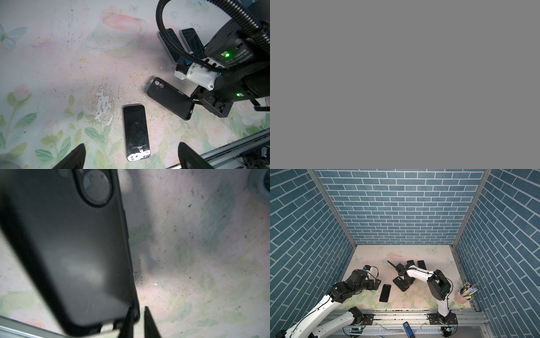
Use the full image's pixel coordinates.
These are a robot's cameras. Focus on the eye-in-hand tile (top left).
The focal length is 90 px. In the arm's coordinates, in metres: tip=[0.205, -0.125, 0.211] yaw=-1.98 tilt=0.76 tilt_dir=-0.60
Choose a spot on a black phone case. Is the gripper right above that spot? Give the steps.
Black phone case: pixel (169, 98)
Spot straight below the gripper: (118, 130)
Error right in the picture ~ 0.165 m
Error up in the picture ~ 0.092 m
Picture right, in the arm's axes = (cos(yaw), sin(yaw)) = (cos(-1.98), sin(-1.98)) = (-0.398, -0.917)
Picture up, in the arm's axes = (-sin(yaw), cos(yaw)) = (0.917, -0.398)
Move = error right * picture right + error up * picture up = 0.165 * (-0.398, -0.917) + 0.092 * (0.917, -0.398) = (0.019, -0.188) m
Target = tip + move = (0.205, -0.125) + (0.019, -0.188) = (0.224, -0.313) m
Length of the move = sqrt(0.019**2 + (-0.188)**2) = 0.189 m
Lined up (within 0.02 m)? 0.189 >= 0.02, so no
